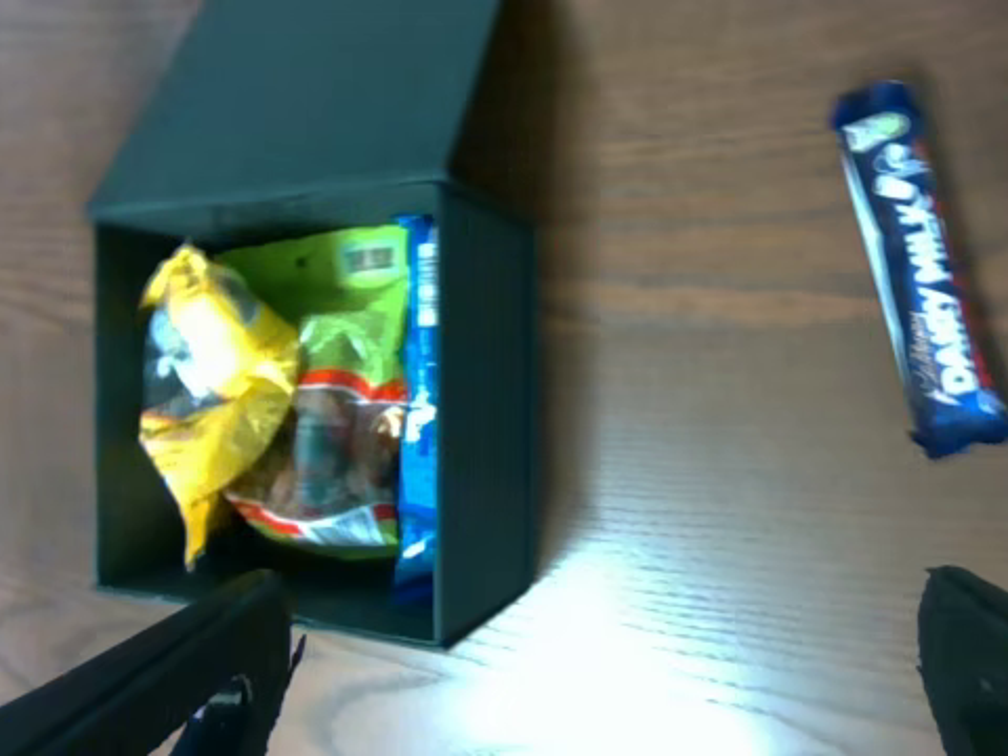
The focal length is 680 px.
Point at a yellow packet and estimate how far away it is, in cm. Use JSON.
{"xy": [219, 355], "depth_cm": 30.2}
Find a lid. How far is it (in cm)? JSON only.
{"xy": [318, 87], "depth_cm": 30.2}
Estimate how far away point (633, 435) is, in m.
0.316
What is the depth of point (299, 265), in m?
0.348
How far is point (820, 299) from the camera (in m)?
0.287
